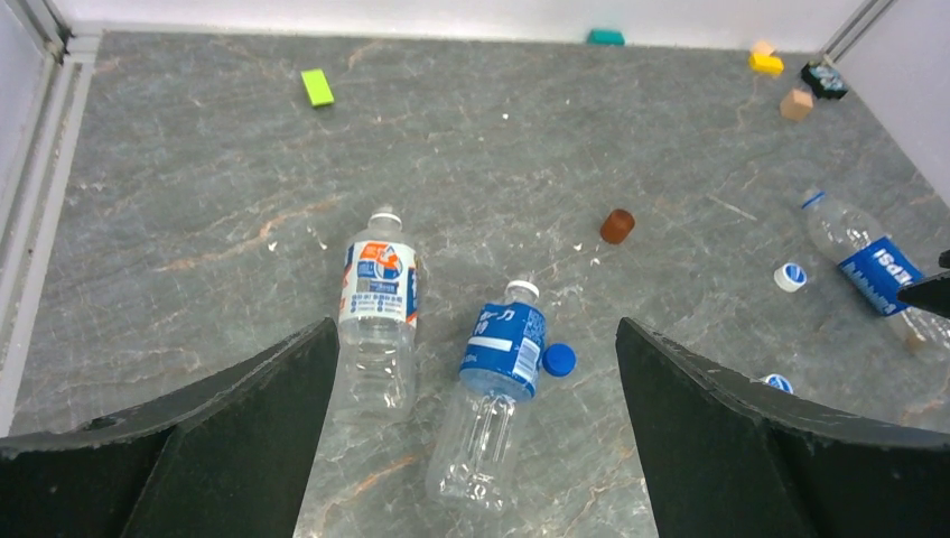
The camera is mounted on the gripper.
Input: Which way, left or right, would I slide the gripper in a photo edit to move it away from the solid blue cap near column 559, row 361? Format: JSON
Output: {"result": "left"}
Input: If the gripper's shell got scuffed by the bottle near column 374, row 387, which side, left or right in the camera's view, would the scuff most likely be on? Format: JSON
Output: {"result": "left"}
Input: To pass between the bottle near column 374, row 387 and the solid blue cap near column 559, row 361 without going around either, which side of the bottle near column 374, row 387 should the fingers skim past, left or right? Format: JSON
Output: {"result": "right"}
